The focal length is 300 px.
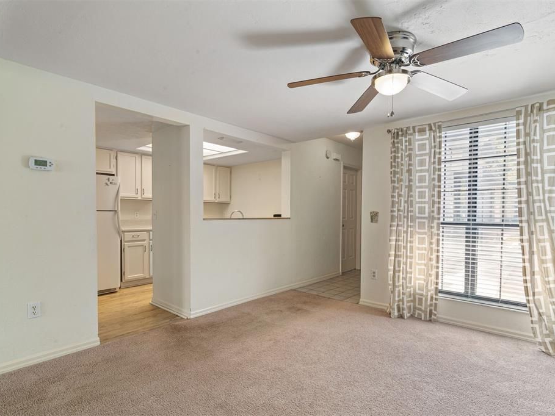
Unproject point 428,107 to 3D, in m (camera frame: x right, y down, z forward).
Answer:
(1.59, -1.06, 3.20)

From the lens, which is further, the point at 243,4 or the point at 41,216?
the point at 41,216

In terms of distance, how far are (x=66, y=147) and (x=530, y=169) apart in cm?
407

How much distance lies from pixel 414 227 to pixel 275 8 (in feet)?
8.99

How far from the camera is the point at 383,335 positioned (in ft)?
9.79

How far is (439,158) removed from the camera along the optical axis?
331 centimetres

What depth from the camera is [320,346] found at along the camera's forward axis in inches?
107

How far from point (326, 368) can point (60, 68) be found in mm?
3094

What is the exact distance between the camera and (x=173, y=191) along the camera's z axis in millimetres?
3645

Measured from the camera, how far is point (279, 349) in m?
2.64

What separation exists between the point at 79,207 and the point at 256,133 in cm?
235

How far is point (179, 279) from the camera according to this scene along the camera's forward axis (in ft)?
11.8

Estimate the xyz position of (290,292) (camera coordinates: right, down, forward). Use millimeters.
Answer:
(203, 1276, 4579)

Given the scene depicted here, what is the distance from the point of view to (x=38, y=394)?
1988 millimetres

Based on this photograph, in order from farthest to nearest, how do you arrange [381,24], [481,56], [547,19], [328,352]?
1. [328,352]
2. [481,56]
3. [547,19]
4. [381,24]

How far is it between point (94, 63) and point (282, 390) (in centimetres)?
270

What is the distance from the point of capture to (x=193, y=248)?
3446mm

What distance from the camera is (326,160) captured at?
18.5 feet

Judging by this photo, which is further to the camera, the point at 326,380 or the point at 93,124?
the point at 93,124

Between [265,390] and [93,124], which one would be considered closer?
[265,390]

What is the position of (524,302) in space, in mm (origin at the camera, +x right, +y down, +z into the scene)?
(2366, 911, 2919)

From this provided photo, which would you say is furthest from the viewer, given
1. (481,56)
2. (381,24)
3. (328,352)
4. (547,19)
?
(328,352)

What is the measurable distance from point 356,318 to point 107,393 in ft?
8.18
